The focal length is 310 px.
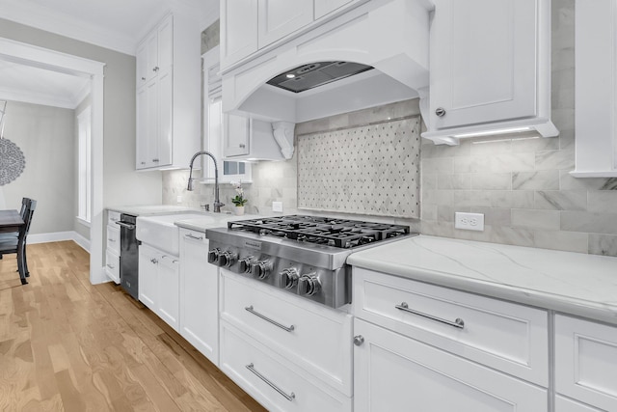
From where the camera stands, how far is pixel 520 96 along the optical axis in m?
1.09

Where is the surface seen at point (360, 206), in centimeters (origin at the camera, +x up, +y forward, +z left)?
(-1, 199, -33)

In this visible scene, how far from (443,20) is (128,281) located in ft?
11.3

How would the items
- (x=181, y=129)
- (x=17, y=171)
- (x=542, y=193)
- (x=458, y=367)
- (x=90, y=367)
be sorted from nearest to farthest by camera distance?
(x=458, y=367) → (x=542, y=193) → (x=90, y=367) → (x=181, y=129) → (x=17, y=171)

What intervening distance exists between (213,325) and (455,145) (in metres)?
1.71

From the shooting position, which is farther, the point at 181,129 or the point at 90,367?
the point at 181,129

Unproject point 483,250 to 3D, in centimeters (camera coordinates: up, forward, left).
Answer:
(-18, 130, -72)

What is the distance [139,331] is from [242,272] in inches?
64.5

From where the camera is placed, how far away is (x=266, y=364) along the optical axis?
1556mm

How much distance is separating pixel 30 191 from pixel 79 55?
408 cm

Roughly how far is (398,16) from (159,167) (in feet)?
10.5

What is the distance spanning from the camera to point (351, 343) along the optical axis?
119cm

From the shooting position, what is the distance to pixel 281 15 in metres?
1.77

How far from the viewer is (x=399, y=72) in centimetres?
139

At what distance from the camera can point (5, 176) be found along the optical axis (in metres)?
5.93

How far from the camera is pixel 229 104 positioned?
2.11 m

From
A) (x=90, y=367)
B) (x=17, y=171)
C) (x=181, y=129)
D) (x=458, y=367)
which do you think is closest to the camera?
(x=458, y=367)

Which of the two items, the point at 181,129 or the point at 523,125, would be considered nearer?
the point at 523,125

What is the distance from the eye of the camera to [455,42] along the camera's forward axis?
124 cm

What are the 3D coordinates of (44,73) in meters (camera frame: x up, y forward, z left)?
(2.13, 5.07, 4.25)

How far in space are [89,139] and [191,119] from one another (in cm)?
379

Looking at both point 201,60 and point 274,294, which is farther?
point 201,60

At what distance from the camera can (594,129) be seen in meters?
1.16
